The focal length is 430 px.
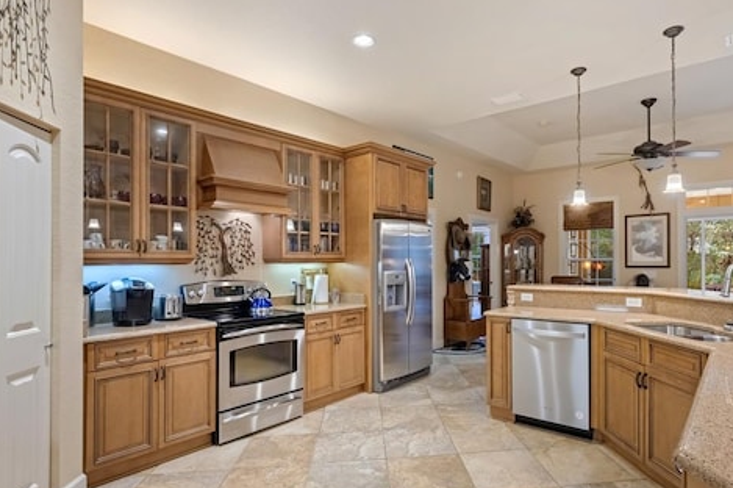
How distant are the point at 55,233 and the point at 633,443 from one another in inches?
141

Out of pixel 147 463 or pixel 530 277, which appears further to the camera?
pixel 530 277

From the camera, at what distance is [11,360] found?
217cm

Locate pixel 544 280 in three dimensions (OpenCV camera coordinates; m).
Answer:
(3.25, 0.67, 7.41)

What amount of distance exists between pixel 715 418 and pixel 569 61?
10.2 feet

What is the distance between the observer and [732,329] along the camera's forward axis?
2.37m

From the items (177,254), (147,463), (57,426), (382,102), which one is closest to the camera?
(57,426)

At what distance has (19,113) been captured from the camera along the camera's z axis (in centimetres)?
222

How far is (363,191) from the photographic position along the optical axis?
450 centimetres

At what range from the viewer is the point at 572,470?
253cm

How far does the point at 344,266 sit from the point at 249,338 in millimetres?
1513

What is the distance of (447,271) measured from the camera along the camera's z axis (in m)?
6.20

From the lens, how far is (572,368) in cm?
302

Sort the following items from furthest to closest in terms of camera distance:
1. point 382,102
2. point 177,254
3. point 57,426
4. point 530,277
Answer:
1. point 530,277
2. point 382,102
3. point 177,254
4. point 57,426

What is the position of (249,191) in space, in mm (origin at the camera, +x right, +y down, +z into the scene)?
(-949, -426, 3738)

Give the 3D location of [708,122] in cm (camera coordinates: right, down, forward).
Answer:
(486, -172, 562)

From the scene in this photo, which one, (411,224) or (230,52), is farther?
(411,224)

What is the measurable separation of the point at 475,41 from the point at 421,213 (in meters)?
2.25

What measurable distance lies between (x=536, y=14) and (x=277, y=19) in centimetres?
172

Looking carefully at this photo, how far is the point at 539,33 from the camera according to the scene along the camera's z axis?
9.80 feet

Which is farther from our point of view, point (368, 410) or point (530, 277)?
point (530, 277)

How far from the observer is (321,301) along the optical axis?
14.7 feet

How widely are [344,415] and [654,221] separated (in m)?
5.66
